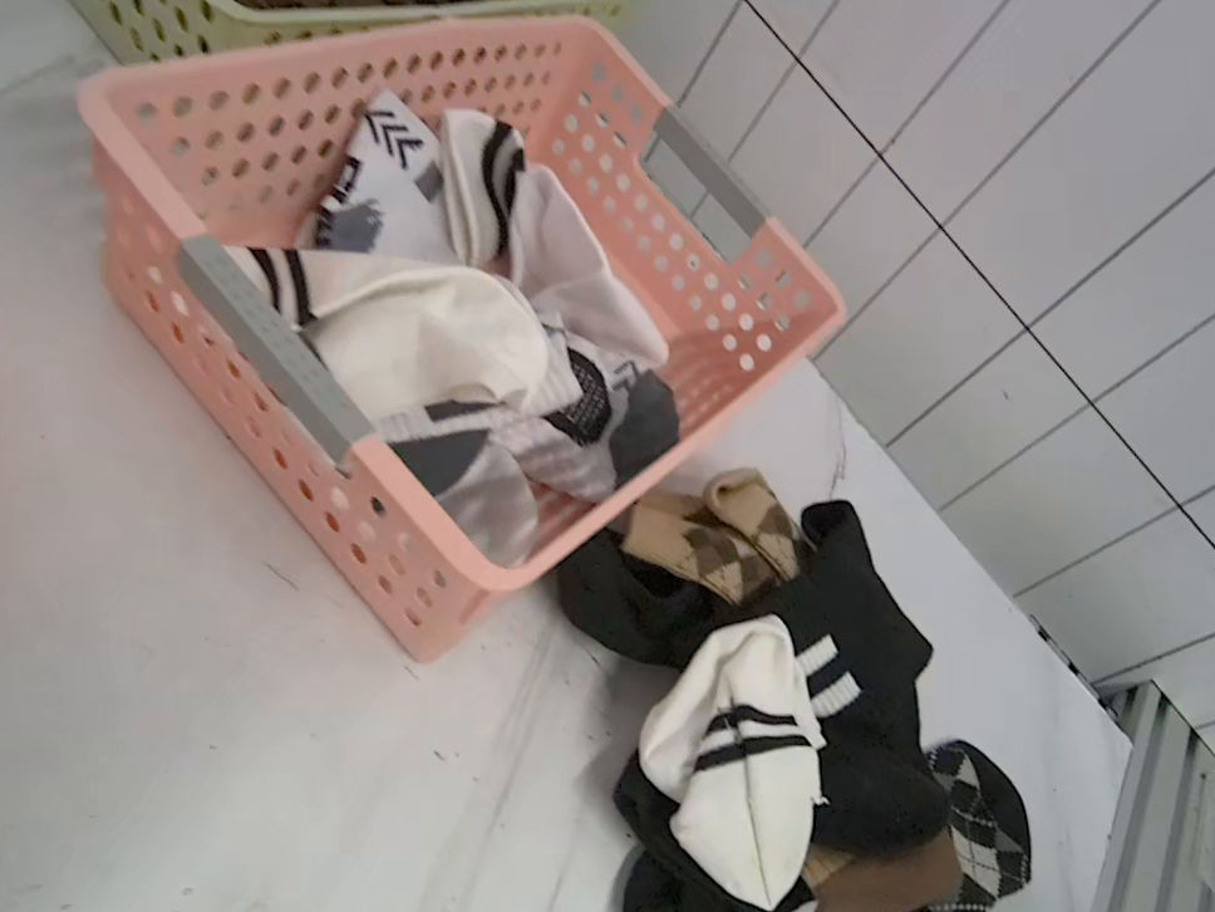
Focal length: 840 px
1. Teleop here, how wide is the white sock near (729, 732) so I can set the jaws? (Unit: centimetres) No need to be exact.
About 6 centimetres
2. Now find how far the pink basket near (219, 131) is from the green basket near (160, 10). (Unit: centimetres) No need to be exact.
About 8 centimetres
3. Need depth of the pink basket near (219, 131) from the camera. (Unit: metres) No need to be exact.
About 0.32 metres
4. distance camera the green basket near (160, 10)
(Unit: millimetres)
About 353 millimetres
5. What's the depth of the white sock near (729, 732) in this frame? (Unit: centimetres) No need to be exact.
About 32 centimetres
